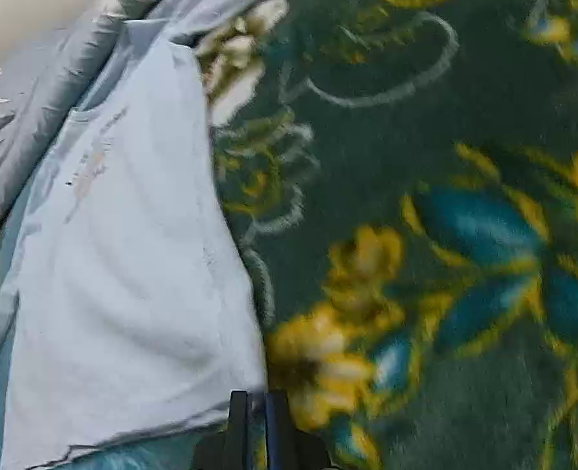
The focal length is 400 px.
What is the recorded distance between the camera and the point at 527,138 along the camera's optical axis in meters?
0.103

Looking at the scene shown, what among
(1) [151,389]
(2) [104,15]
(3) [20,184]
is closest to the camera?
(1) [151,389]

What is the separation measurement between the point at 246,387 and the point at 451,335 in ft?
0.221

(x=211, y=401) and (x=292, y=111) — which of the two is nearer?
(x=211, y=401)

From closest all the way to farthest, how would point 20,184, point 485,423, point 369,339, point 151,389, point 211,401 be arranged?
point 485,423
point 369,339
point 211,401
point 151,389
point 20,184

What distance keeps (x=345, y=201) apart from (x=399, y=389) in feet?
0.215

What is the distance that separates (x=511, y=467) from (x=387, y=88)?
13.3 centimetres

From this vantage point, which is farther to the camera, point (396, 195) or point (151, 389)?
point (151, 389)

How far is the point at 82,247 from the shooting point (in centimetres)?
29.4

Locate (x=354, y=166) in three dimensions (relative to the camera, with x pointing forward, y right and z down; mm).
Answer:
(140, 24, -25)

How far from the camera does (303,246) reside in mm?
142

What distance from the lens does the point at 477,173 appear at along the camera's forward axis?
11.0 centimetres

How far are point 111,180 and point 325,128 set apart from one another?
22.0 cm

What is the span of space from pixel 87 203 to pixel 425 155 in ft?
1.016

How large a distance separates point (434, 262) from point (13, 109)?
3.943 ft

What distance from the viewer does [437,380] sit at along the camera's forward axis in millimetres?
97

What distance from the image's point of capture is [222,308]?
0.491 feet

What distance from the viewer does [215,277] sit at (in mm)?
161

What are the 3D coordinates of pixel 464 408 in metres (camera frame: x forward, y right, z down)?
(0.089, 0.047, 0.043)

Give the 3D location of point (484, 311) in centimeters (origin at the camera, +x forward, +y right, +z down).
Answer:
(9.5, 5.3, 1.8)

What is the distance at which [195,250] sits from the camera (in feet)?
0.597

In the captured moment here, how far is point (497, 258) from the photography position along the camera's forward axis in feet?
0.321

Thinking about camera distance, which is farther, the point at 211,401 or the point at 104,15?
the point at 104,15
